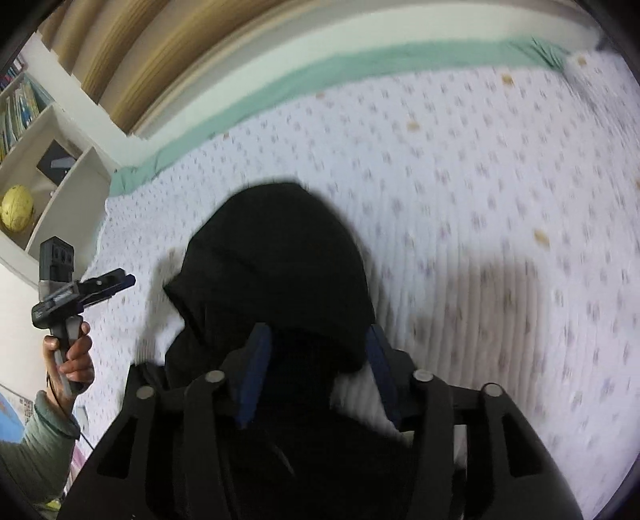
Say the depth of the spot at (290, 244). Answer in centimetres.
Around 22.9 cm.

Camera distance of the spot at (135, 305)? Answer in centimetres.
The camera is 42.8 cm from the spot at (135, 305).

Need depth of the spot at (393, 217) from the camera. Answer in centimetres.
Depth: 24.0 cm.

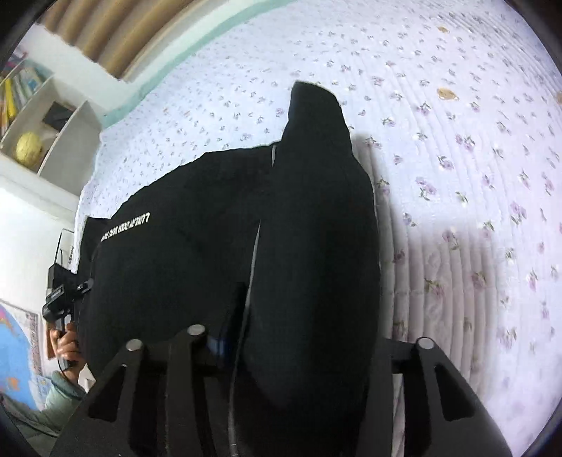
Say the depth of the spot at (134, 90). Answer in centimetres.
Around 64.1 cm.

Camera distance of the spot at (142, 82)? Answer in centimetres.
The camera is 62.8 cm from the spot at (142, 82).

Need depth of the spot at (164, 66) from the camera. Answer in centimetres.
Depth: 55.8 cm.

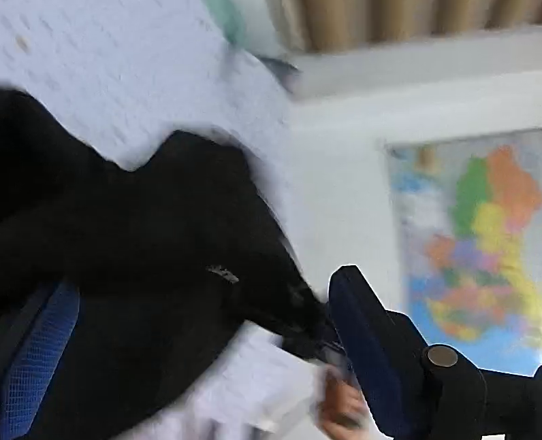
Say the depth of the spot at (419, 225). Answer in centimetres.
Around 119.7 cm.

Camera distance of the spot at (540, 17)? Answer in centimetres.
The camera is 99.6 cm from the spot at (540, 17).

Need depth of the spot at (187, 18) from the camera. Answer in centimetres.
Depth: 71.7 cm.

